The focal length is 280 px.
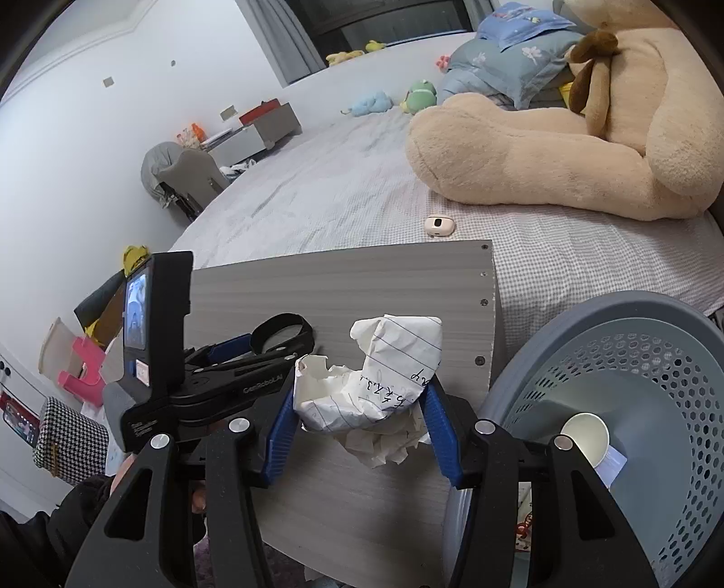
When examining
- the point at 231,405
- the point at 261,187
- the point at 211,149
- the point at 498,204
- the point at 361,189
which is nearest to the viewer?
the point at 231,405

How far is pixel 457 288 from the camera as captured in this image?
0.235m

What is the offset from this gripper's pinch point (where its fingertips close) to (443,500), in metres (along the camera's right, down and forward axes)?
(0.048, 0.083, 0.004)

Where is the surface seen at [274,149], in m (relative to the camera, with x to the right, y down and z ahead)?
(-0.574, -1.001, 1.553)

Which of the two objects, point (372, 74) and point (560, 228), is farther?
point (372, 74)

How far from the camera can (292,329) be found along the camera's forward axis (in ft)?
0.906

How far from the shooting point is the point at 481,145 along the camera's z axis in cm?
36.9

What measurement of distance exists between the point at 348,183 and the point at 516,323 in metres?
0.574

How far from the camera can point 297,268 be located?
0.345 meters

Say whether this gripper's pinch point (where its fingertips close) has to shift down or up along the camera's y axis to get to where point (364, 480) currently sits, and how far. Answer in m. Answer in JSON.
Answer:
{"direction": "down", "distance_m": 0.081}

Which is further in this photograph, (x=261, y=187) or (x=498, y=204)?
(x=261, y=187)

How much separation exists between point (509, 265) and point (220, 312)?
41.8cm

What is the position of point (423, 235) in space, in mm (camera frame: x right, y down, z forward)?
(107, -119, 471)

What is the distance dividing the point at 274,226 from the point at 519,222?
595 mm

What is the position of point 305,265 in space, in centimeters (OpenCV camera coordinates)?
(-7.1, -4.8, 34.2)

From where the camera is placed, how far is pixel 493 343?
0.191 metres

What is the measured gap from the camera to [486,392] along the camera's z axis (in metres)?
0.169

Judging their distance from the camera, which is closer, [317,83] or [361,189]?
[361,189]

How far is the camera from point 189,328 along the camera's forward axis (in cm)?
36.1

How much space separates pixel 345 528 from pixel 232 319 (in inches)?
10.92

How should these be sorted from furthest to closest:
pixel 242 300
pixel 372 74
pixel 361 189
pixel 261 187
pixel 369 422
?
pixel 372 74 → pixel 261 187 → pixel 361 189 → pixel 242 300 → pixel 369 422

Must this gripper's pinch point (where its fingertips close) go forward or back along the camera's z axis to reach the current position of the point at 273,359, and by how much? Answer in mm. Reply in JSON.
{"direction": "forward", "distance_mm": 49}

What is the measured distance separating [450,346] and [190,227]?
134.8cm

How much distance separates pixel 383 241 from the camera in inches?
19.47

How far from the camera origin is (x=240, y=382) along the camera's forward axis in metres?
0.144

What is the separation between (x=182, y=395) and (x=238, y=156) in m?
1.817

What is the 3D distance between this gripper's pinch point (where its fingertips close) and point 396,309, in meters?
0.123
